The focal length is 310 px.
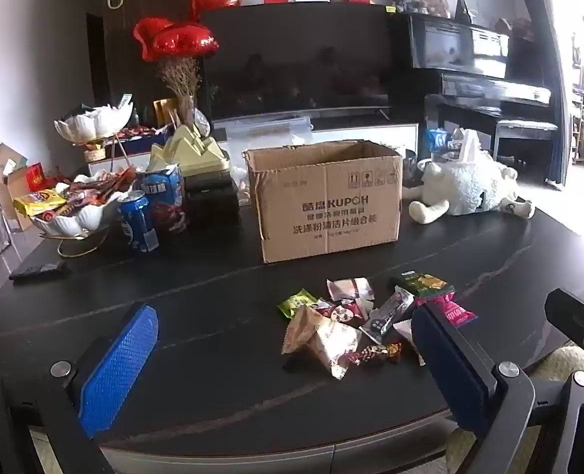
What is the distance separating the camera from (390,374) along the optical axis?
29.2 cm

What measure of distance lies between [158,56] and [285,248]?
153.7 centimetres

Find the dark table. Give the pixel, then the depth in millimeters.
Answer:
(188, 292), 435 millimeters

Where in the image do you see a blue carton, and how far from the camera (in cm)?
(165,197), 55.2 cm

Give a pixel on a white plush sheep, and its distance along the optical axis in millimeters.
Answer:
[468, 187], 542 millimeters

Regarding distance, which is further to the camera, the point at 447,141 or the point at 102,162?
the point at 102,162

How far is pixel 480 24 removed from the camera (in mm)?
1657

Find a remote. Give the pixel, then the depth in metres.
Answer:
[38, 272], 0.460 metres

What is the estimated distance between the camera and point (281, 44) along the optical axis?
1.55m

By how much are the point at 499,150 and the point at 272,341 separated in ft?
8.63

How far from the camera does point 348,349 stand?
1.031ft

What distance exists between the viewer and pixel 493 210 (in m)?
0.58

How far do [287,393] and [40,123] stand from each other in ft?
10.34

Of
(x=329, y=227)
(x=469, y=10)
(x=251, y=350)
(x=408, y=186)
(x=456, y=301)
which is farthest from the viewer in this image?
(x=469, y=10)

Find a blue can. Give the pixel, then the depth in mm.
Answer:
[136,222], 489 mm

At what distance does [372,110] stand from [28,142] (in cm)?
285.2

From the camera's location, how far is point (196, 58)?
1.51m

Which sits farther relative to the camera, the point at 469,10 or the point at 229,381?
the point at 469,10

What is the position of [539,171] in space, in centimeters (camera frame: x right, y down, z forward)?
(196.9, -47.6, 181.1)

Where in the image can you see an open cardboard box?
(328, 202)

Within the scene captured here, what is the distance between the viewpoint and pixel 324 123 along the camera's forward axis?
1.71 metres

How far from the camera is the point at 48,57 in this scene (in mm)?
1950

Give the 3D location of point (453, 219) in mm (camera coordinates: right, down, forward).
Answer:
(333, -33, 569)
